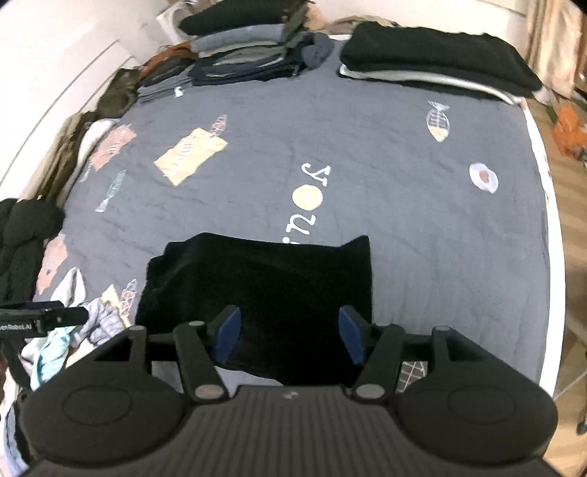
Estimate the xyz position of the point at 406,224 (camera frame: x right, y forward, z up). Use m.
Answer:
(0.205, 0.468, 0.027)

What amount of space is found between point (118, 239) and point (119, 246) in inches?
1.01

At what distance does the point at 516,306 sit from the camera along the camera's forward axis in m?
0.347

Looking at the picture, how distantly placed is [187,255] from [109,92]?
125.9cm

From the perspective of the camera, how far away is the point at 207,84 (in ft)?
2.953

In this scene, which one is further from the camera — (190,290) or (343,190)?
(343,190)

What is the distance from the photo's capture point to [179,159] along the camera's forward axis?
0.734 m

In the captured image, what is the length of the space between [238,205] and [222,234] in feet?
0.242

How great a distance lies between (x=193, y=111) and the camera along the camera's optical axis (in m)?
0.841

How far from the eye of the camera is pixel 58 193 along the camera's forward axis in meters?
0.833

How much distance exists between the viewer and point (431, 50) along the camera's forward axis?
19.92 inches

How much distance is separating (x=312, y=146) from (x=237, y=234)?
0.261 meters

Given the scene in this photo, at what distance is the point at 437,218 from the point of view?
0.455m

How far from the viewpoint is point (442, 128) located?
0.531m

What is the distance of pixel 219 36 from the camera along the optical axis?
66.7 cm

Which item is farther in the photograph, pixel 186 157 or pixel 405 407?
pixel 186 157

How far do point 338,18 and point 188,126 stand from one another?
1.250 m

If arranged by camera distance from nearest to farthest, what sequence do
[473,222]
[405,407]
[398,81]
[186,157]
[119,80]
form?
[405,407] < [473,222] < [398,81] < [186,157] < [119,80]

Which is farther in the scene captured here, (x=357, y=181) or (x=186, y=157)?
(x=186, y=157)

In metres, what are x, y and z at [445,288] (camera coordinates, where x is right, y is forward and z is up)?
(0.253, 0.400, -0.081)

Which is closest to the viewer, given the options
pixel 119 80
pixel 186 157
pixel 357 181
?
pixel 357 181

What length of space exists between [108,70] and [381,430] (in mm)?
1866

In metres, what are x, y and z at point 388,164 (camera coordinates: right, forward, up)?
(0.196, 0.531, 0.153)
